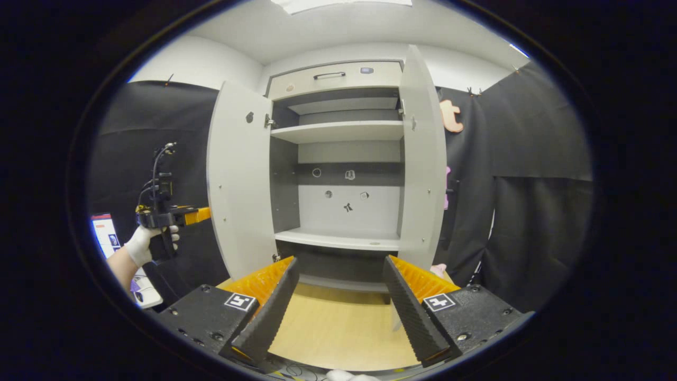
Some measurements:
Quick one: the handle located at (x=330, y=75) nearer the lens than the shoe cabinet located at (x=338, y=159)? yes
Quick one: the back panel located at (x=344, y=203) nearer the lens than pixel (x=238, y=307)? no
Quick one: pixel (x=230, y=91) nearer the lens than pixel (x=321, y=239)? yes
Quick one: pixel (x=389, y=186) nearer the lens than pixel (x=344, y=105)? no
